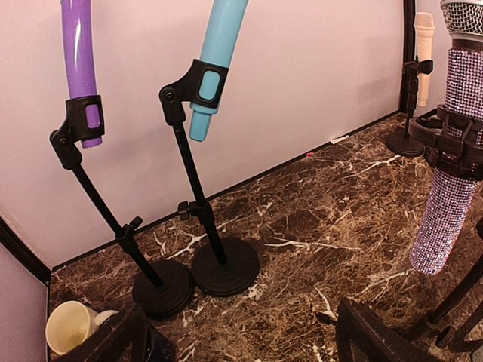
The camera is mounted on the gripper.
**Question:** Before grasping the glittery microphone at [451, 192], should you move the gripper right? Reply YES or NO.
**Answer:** YES

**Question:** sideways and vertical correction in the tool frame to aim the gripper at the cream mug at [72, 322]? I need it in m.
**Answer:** Go 0.258m left and 0.240m down.

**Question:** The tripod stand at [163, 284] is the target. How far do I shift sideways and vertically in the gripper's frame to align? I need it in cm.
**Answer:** It's 12.1cm left and 22.5cm down.

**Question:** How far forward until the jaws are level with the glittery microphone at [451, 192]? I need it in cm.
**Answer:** Approximately 6.4cm.

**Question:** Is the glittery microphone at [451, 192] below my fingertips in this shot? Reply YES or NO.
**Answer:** NO.

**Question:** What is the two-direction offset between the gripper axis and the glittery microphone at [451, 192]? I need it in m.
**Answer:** Move 0.153m right and 0.023m up.

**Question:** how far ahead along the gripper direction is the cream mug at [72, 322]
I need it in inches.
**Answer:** About 5.1in along the axis.

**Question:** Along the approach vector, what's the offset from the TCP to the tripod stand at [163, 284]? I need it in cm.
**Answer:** Estimated 22.6cm.

